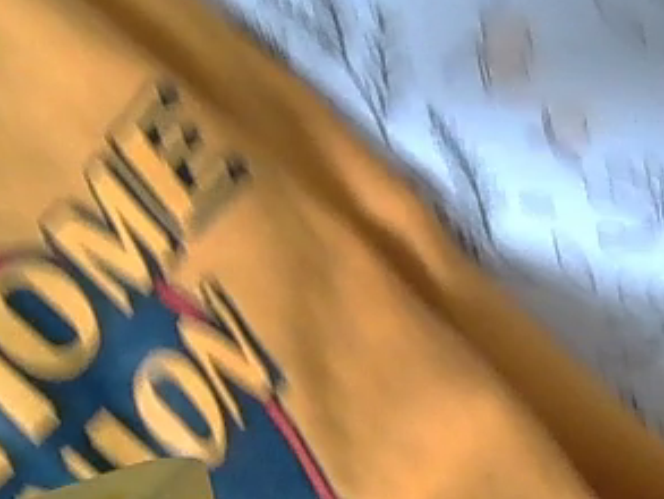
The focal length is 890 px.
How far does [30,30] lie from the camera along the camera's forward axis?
17.9 centimetres

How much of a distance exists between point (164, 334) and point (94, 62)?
0.176 feet

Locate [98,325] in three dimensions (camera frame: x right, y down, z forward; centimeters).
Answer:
(-4.5, 1.4, 18.6)

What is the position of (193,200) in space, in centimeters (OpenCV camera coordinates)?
(-2.5, -1.0, 17.3)

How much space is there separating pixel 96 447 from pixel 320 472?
47mm

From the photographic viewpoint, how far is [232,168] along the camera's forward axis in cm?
17.1

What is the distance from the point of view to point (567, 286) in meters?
0.166

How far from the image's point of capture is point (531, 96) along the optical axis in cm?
16.3

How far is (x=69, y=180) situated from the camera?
18.4 centimetres

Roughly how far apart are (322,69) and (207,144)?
28 millimetres

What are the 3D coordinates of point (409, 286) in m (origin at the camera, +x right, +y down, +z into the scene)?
(0.015, 0.007, 0.170)

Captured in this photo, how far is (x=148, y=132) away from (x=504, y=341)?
0.255 ft

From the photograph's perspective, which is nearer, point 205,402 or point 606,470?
point 606,470

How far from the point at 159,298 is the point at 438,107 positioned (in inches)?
2.56

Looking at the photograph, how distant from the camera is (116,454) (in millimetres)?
187

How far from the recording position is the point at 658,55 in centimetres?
15.3

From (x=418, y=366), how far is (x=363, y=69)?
59 millimetres

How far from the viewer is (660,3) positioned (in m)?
0.151

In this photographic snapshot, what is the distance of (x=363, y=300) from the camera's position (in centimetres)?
16.9

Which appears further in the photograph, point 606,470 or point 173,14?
point 173,14
